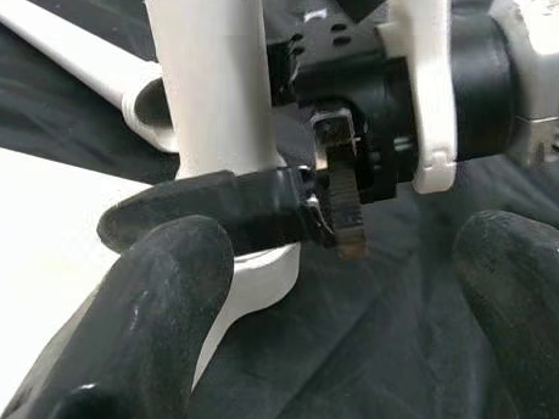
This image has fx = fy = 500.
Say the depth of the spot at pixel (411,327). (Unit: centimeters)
20.9
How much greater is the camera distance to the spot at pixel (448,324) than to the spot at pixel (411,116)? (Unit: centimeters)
6.3
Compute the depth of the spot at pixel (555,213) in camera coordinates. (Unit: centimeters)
26.5
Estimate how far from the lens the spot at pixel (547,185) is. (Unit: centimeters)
28.0
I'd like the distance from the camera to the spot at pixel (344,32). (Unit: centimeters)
15.9
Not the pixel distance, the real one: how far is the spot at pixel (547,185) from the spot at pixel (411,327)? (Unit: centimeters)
13.7
